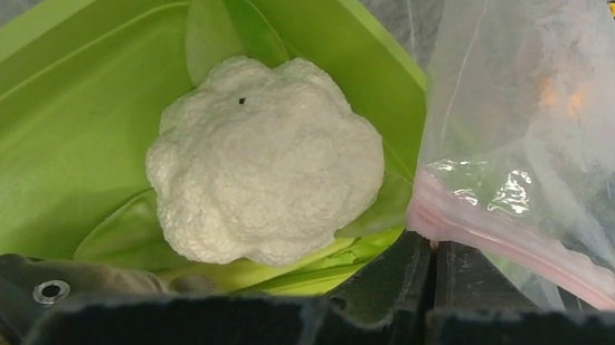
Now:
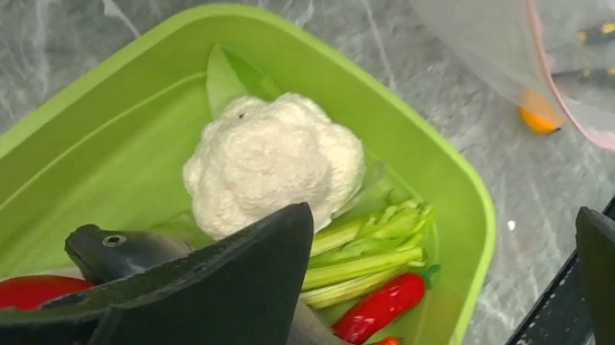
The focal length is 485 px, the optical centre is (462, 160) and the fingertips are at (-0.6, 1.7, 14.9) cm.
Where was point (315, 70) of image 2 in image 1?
[330, 23]
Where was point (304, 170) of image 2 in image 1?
[321, 197]
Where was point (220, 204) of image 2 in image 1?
[204, 226]
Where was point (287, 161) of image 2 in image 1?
[301, 180]
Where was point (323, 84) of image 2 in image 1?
[338, 45]
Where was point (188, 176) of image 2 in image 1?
[155, 170]
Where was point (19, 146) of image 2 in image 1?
out of view
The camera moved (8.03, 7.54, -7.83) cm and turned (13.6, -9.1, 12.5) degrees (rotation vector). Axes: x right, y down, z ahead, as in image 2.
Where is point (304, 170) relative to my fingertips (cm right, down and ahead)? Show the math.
Match in image 1: (321, 197)
Lens distortion: small
Without the rotation = (321, 197) rotated by (-13.6, 9.1, -12.5) degrees = (420, 336)
Disparity in y = 336 - 170 = 166 px
Pixels from centre = 336 - 160 = 176 px
Depth = (focal length × move down - pixels from centre × move ahead) / disparity = (485 × 7.54 - 176 × (-7.83)) / 166 = (3656.9 - (-1378.08)) / 166 = 5034.98 / 166 = 30.3 cm
Right of the camera = (x - centre x) × depth / focal length = (304 - 462) × 30.3 / 485 = -9.9 cm
Down from the camera = (y - centre y) × depth / focal length = (170 - 160) × 30.3 / 485 = 0.6 cm
Offset = (right, down, depth) - fingertips = (-9.9, 0.6, 30.3) - (-0.6, 1.7, 14.9) = (-9.3, -1.1, 15.4) cm
If I closed now, would that point be between the fingertips? no
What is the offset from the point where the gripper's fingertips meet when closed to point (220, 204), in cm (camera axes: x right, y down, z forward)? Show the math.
Match in image 1: (204, 226)
Lens distortion: small
Without the rotation = (204, 226) rotated by (-13.6, 9.1, -12.5) degrees = (313, 388)
Disparity in y = 388 - 204 = 184 px
Pixels from centre = 388 - 160 = 228 px
Depth = (focal length × move down - pixels from centre × move ahead) / disparity = (485 × 7.54 - 228 × (-7.83)) / 184 = (3656.9 - (-1785.24)) / 184 = 5442.14 / 184 = 29.6 cm
Right of the camera = (x - centre x) × depth / focal length = (220 - 462) × 29.6 / 485 = -14.8 cm
Down from the camera = (y - centre y) × depth / focal length = (204 - 160) × 29.6 / 485 = 2.7 cm
Offset = (right, down, depth) - fingertips = (-14.8, 2.7, 29.6) - (-0.6, 1.7, 14.9) = (-14.2, 1.0, 14.7) cm
If I closed now, would that point be between the fingertips? no
